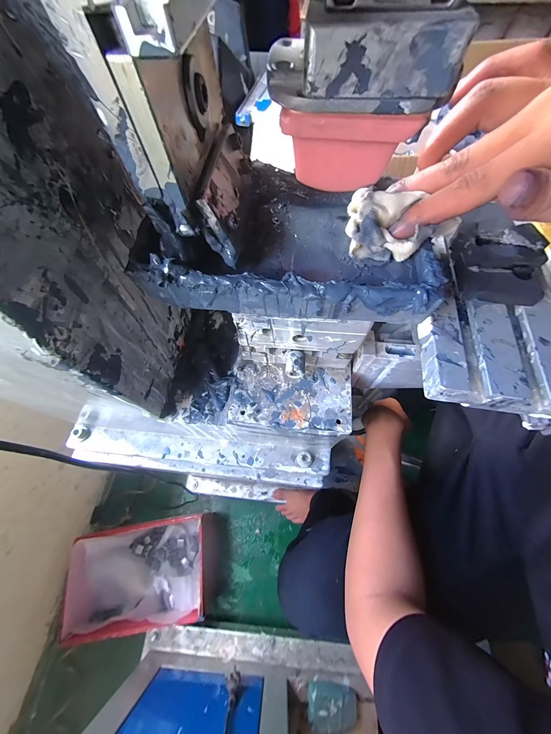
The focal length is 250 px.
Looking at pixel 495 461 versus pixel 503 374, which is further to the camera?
pixel 495 461

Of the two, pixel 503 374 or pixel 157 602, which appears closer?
pixel 503 374

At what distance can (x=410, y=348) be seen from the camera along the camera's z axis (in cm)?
22.9

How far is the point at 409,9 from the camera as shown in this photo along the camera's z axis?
0.10m

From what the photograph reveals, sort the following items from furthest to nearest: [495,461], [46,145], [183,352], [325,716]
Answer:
[325,716]
[495,461]
[183,352]
[46,145]

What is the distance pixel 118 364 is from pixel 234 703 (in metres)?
0.73

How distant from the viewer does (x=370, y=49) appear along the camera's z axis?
0.318ft

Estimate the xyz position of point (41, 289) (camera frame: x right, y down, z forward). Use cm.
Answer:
(-11.4, -3.8, 12.4)

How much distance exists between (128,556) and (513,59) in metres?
1.15

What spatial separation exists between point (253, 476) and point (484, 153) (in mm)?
368

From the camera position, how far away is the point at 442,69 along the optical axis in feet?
0.33

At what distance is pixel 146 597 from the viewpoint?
0.74 metres

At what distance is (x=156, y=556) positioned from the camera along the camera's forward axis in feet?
2.61

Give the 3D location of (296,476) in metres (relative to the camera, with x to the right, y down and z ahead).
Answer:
(0.028, 0.149, 0.345)

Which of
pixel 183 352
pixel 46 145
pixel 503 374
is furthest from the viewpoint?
pixel 183 352

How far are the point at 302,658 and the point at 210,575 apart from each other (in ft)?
1.10

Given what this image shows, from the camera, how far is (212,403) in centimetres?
27.2

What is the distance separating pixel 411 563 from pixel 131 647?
1.02m

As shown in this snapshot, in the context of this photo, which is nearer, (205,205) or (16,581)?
(205,205)

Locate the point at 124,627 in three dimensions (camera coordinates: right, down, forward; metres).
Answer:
(-0.390, 0.675, 0.661)

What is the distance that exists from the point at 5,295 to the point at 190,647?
3.135 ft

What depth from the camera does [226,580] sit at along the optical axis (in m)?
0.83

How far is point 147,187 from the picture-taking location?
0.382ft
